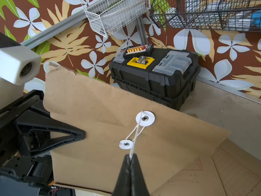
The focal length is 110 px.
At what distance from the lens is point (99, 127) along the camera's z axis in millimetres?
156

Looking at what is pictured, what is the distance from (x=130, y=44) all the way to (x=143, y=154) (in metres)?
0.68

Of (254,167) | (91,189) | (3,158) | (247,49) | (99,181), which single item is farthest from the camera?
(247,49)

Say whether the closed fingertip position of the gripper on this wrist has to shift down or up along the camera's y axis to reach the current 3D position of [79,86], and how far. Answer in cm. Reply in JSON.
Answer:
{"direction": "up", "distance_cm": 6.2}

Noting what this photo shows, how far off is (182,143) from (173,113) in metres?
0.06

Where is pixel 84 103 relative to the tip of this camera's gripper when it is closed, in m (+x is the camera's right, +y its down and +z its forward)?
(-0.055, -0.044, 0.038)

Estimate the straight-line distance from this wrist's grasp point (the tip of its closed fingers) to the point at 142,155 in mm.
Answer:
106

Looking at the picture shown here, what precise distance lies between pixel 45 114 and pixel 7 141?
0.141 feet

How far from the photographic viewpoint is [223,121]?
0.40m

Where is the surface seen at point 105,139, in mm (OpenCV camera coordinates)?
(-39, 60, 170)

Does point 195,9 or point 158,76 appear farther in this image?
point 195,9

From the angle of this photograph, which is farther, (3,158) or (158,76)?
(158,76)

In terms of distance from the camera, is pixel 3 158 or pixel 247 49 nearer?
pixel 3 158

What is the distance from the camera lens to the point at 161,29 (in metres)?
0.61

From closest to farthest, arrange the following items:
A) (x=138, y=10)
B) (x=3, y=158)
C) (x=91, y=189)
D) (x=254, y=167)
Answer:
(x=3, y=158), (x=91, y=189), (x=254, y=167), (x=138, y=10)

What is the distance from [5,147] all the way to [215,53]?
0.64 metres

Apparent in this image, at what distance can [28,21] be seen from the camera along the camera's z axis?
422mm

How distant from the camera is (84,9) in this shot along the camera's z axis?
0.49m

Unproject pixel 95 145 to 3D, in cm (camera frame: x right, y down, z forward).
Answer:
(-5.7, 7.2, 17.9)

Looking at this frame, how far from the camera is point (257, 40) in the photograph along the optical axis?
0.34 metres

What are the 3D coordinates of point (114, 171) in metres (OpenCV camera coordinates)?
(-0.032, 0.139, 0.222)

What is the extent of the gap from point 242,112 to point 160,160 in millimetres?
405

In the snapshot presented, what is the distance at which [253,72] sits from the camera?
1.297 ft

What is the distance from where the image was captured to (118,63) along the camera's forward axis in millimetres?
552

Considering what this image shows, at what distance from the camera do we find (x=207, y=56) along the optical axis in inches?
19.46

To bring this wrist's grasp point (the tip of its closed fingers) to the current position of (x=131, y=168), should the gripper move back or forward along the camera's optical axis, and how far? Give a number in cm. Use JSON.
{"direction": "back", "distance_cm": 1.9}

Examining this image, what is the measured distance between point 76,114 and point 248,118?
1.747 ft
